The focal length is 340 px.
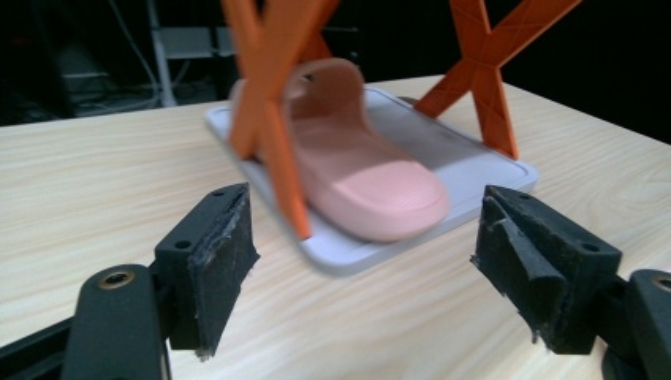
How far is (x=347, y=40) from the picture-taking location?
171.3cm

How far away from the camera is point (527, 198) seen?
0.300ft

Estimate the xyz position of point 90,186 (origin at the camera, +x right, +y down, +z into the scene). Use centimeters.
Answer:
(-19.1, -0.3, 26.6)

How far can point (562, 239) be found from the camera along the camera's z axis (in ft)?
0.231

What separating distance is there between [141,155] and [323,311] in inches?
8.85

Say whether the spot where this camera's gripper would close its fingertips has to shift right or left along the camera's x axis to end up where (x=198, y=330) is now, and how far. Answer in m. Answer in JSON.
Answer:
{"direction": "left", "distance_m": 0.038}

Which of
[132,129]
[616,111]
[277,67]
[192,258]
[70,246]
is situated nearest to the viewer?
[192,258]

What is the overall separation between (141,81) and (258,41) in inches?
78.51

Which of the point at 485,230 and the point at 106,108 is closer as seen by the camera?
the point at 485,230

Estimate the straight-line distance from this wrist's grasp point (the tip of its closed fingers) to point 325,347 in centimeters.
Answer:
9.9

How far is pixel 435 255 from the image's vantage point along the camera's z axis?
238 millimetres

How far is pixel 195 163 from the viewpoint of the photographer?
0.997 feet

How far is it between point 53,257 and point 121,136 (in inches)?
6.27

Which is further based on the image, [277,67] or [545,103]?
[545,103]

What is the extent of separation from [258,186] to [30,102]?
1784mm

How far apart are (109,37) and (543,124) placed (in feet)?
6.558

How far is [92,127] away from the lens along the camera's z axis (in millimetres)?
342

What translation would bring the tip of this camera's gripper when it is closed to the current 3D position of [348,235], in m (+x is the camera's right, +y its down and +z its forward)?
(-0.001, 0.023, 0.117)

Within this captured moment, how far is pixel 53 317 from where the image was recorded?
0.176m

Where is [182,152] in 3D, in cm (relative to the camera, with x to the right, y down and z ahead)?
(-14.2, -3.5, 31.8)

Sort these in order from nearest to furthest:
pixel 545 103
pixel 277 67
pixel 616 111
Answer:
1. pixel 277 67
2. pixel 545 103
3. pixel 616 111

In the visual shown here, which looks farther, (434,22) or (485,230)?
(434,22)

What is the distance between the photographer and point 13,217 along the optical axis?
232 mm

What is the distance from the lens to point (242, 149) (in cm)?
28.2

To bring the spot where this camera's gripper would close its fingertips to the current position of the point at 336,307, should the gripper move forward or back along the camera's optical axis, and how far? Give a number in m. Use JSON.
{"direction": "forward", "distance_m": 0.084}

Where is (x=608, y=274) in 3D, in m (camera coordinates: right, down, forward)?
(0.053, 0.016, 0.066)

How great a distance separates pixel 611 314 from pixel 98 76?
2265 mm
